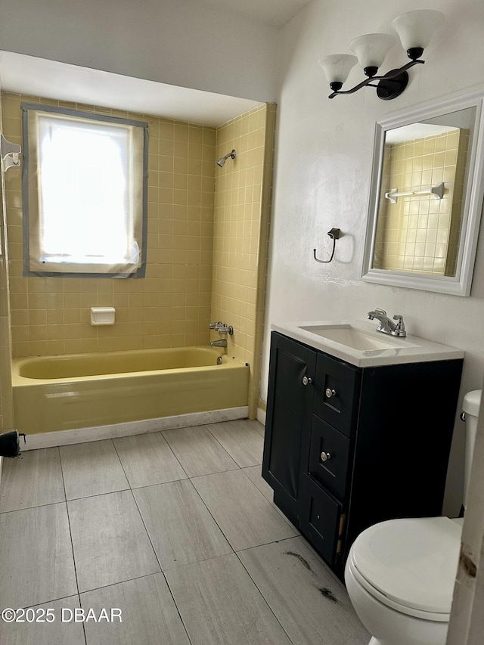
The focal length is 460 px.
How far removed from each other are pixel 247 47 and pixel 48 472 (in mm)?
2844

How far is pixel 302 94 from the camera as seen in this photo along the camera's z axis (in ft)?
9.25

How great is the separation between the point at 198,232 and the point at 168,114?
93 cm

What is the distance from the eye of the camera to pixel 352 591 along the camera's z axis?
51.9 inches

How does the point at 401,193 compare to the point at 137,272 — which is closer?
the point at 401,193

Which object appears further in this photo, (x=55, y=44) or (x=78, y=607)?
(x=55, y=44)

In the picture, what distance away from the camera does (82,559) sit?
190cm

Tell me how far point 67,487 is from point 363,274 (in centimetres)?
190

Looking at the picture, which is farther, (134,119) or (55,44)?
(134,119)

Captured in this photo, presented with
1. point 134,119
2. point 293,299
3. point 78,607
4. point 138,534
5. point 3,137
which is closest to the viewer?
point 78,607

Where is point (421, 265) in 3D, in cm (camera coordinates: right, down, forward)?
(78, -25, 200)

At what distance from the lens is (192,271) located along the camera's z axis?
13.0 ft

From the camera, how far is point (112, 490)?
242 centimetres

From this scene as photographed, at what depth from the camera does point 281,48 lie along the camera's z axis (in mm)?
3014

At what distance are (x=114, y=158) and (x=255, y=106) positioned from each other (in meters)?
1.13

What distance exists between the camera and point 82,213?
345 centimetres

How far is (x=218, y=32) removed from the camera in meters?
2.84

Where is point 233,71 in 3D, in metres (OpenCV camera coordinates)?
(-0.06, -1.59, 2.93)

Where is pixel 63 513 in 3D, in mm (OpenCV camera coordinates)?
(-855, 911, 2207)

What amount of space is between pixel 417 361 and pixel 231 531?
115 centimetres

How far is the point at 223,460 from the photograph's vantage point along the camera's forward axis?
9.15 feet

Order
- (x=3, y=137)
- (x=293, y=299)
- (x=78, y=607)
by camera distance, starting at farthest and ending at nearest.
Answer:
(x=293, y=299), (x=3, y=137), (x=78, y=607)

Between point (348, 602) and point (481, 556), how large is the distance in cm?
158
